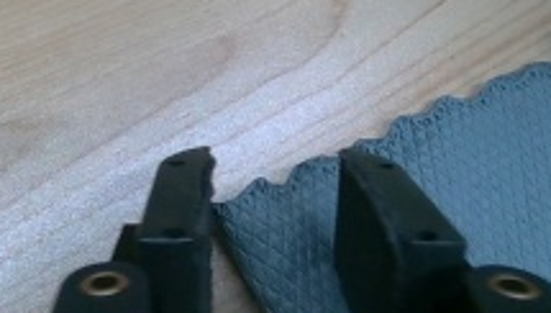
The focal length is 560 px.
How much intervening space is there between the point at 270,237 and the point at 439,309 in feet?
0.10

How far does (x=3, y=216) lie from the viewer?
0.335 feet

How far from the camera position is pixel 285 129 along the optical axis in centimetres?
12.5

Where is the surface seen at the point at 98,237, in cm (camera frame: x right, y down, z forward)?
(-3.5, 1.6, 10.5)

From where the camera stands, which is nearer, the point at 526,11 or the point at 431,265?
the point at 431,265

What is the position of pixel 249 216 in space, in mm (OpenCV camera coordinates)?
(-5, 10, 97)

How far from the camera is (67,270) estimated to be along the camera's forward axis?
0.10 metres

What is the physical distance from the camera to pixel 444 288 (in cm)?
7.3

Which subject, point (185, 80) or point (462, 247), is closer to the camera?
point (462, 247)

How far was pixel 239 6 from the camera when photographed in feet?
0.45

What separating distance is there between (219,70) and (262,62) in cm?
1.1

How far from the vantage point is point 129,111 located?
118 mm

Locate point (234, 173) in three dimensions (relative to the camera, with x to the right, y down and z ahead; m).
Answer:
(-0.009, 0.004, 0.117)

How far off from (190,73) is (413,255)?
7.2cm

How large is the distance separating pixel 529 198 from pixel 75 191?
9.1 cm

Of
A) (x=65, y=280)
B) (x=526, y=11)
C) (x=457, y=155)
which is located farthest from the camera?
(x=526, y=11)

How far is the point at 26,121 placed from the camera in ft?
0.36

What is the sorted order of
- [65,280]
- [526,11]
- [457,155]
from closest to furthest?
[65,280] → [457,155] → [526,11]

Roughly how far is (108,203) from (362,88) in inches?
2.56

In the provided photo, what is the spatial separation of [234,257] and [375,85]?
0.06 metres

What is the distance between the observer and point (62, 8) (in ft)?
0.41

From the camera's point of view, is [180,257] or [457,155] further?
[457,155]

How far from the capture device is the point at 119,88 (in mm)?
120
